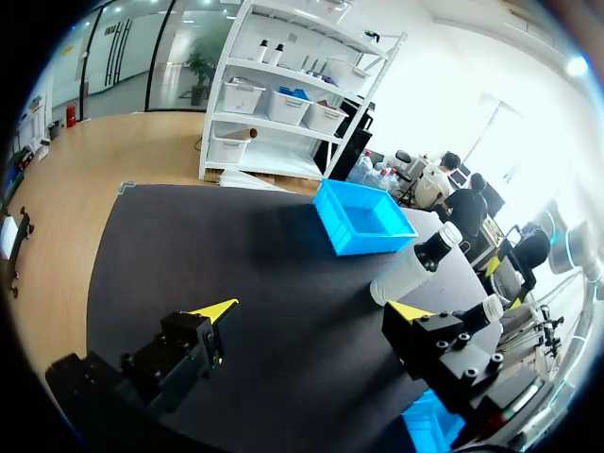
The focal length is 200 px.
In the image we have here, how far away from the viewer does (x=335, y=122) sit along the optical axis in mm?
1384

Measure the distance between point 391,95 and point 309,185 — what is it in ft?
4.67

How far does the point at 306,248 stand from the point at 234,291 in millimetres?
163

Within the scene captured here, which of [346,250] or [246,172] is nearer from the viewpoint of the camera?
[346,250]

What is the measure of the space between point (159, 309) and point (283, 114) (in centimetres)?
140.2

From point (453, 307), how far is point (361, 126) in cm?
172.9

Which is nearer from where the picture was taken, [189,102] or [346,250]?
[346,250]

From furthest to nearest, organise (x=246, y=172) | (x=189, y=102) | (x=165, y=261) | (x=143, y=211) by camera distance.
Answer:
(x=189, y=102) > (x=246, y=172) > (x=143, y=211) > (x=165, y=261)

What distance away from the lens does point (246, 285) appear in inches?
11.10

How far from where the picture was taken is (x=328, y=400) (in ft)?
0.66

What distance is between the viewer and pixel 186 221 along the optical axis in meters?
0.30

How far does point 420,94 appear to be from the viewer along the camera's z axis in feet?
5.61

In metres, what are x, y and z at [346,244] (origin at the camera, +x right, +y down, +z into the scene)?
(0.069, 0.028, 0.376)

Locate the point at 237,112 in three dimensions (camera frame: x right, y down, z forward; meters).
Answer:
(-0.519, -0.831, 1.159)

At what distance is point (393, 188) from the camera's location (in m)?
1.95

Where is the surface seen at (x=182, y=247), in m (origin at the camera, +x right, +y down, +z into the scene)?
(-0.206, 0.028, 0.271)

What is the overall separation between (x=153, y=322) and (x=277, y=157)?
1.76 meters

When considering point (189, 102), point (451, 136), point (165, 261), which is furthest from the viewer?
point (451, 136)

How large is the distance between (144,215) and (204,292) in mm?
190

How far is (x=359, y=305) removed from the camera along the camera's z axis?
1.110 ft

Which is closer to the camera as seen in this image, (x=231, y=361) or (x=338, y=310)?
(x=231, y=361)

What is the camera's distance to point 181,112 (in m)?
2.05

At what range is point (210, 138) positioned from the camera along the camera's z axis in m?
1.27
